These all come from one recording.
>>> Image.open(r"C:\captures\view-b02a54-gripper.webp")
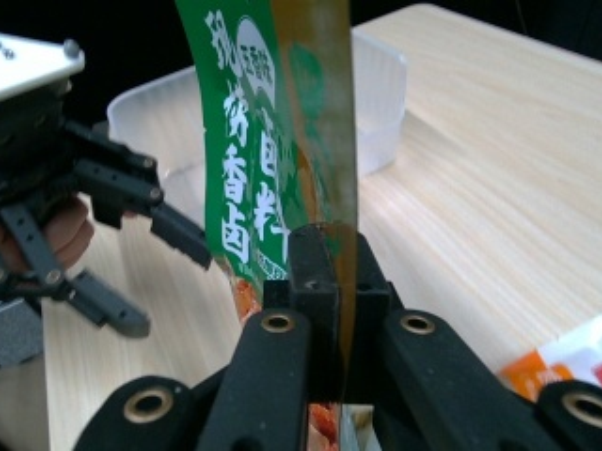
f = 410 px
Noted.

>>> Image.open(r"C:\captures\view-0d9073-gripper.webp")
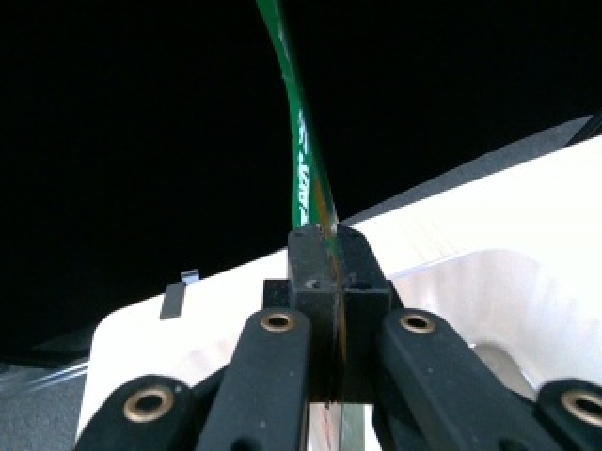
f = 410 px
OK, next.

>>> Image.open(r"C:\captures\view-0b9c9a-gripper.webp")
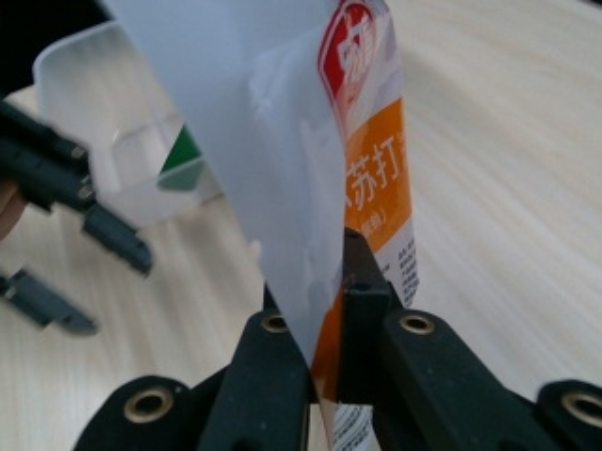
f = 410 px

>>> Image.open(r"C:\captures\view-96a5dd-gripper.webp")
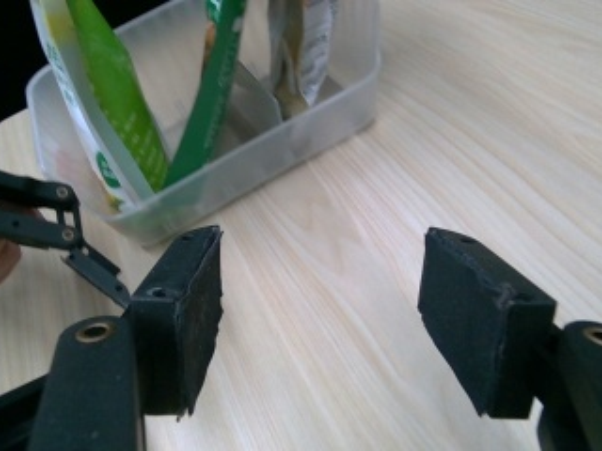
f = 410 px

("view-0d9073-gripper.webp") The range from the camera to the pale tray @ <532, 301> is 10.1 inches.
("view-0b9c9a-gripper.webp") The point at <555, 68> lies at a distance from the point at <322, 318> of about 15.4 inches.
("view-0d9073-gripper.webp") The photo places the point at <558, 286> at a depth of 9.2 inches.
